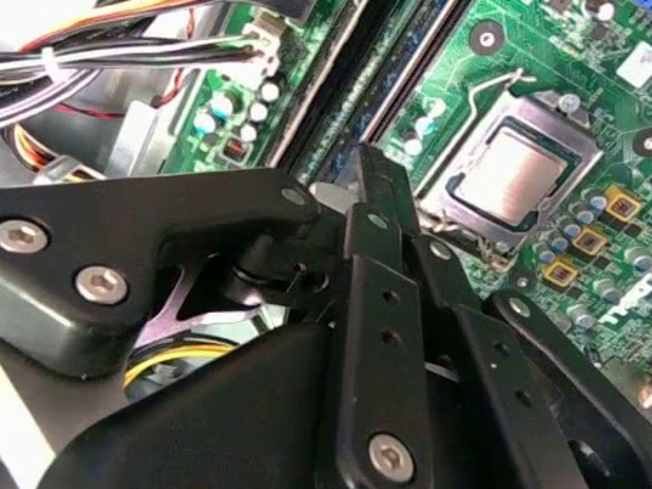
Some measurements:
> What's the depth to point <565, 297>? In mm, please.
around 248 mm
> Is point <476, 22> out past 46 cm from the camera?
no
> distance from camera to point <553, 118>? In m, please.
around 0.200 m
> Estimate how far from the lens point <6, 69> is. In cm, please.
around 14.9 cm
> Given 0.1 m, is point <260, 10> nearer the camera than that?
no
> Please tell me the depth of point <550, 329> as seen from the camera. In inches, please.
around 4.8 in
